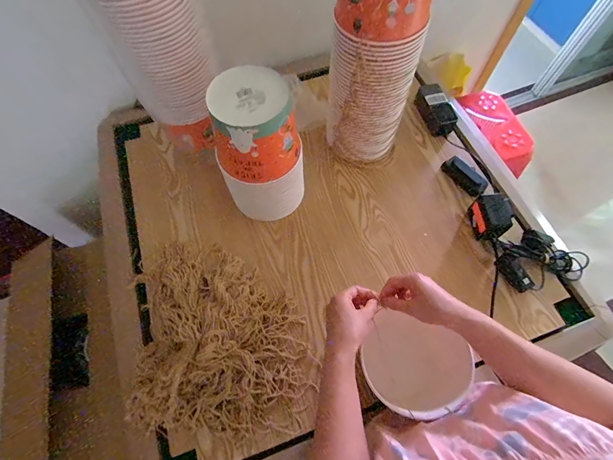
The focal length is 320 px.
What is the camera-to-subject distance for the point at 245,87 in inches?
20.59

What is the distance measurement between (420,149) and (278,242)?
418mm

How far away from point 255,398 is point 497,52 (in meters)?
1.55

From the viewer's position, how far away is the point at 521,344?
0.41 meters

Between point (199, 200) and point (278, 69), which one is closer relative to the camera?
point (199, 200)

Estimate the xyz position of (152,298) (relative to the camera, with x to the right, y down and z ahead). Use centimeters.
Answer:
(-30.1, 13.3, 63.0)

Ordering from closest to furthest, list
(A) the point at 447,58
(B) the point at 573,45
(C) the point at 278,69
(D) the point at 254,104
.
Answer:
1. (D) the point at 254,104
2. (C) the point at 278,69
3. (A) the point at 447,58
4. (B) the point at 573,45

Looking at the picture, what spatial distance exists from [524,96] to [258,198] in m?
2.07

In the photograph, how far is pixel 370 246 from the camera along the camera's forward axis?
27.33 inches

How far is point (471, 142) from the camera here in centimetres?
80.7

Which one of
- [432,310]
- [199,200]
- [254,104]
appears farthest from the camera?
[199,200]

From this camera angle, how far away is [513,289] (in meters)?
0.64

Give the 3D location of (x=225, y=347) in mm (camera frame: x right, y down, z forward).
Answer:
(-139, 200, 552)

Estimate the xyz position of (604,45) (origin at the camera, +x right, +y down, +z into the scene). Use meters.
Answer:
(1.608, -0.995, 1.748)

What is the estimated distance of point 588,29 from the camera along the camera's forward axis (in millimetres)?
1711

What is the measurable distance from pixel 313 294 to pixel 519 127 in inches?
35.07

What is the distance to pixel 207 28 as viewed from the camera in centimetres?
71.5

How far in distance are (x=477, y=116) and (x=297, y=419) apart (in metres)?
1.05

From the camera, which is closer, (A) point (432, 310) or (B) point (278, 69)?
(A) point (432, 310)

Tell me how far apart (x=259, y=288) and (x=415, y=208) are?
0.38 meters

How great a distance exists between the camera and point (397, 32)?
1.645 ft

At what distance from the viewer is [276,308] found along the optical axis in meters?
0.62

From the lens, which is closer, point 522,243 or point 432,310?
point 432,310
